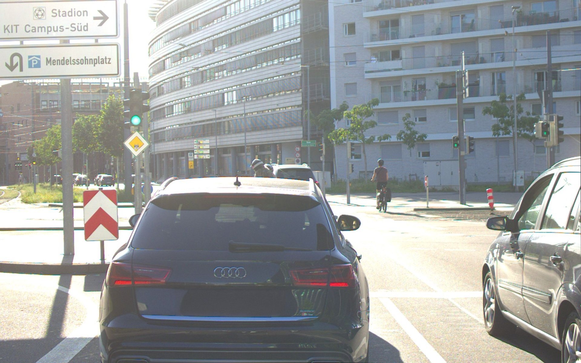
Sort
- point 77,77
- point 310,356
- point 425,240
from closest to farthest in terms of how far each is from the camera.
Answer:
1. point 310,356
2. point 77,77
3. point 425,240

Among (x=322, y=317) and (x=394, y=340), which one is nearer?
(x=322, y=317)

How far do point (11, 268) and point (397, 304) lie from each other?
7.02 metres

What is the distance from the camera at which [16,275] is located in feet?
49.0

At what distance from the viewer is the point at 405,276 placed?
1423cm

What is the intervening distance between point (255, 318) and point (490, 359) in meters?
2.82

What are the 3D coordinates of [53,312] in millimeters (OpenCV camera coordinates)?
(-2481, 1415, 10935)

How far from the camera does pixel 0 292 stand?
42.1 ft

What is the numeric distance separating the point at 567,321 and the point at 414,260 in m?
9.75

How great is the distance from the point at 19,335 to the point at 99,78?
7616 millimetres

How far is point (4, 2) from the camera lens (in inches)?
648

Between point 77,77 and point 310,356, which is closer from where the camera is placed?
point 310,356

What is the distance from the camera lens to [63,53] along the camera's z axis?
16480 mm

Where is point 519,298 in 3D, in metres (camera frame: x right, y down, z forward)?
(1.87, 0.97, 8.42)

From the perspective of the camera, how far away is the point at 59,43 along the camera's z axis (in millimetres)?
16750

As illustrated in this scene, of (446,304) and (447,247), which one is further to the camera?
(447,247)

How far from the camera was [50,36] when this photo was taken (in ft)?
54.1

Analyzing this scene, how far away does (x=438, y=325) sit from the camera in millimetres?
10006

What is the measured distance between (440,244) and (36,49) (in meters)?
8.20

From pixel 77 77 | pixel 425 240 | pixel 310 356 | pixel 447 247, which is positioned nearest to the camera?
pixel 310 356

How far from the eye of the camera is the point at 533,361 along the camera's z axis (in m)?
8.29

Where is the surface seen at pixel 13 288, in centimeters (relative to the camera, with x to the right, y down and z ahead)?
(-350, 140, 1321)

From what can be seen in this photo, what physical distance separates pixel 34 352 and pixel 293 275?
10.5ft
